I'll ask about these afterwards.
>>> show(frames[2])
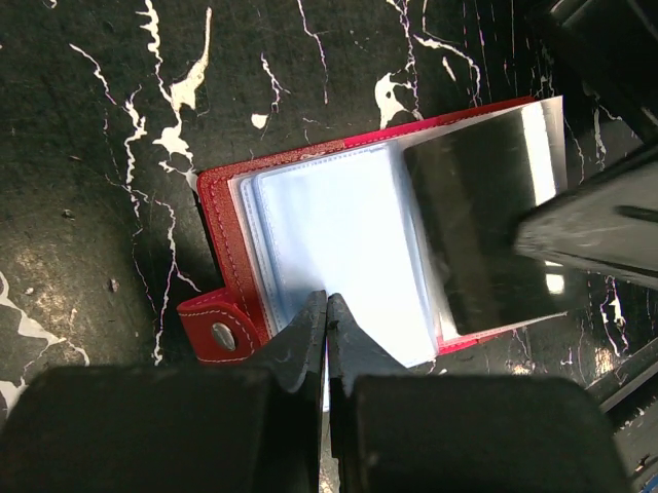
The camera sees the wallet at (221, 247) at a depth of 13.8 cm.
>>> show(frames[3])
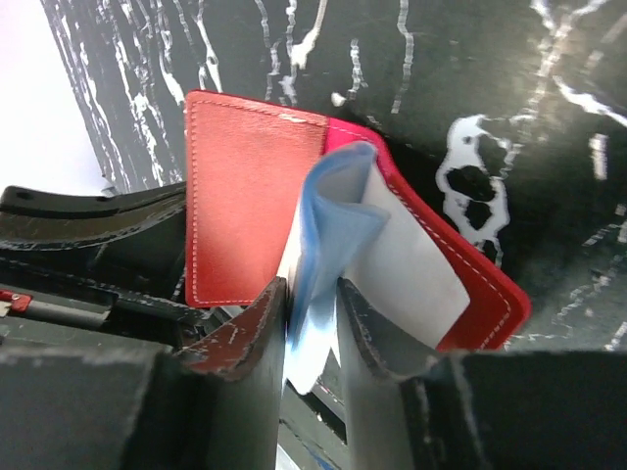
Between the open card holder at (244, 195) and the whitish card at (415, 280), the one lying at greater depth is the open card holder.
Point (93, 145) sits 52.4 cm from the camera.
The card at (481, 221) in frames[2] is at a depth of 16.0 cm.
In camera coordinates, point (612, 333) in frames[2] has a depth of 25.0 cm.
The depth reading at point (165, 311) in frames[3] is 18.3 cm.
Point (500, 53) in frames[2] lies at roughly 18.8 cm from the camera.
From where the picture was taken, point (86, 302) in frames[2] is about 12.8 cm away.
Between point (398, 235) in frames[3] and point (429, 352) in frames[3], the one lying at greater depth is point (398, 235) in frames[3].
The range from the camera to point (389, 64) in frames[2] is 16.4 cm.
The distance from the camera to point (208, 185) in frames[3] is 15.5 cm.
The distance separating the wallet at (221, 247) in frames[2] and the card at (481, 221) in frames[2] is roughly 10.1 cm.
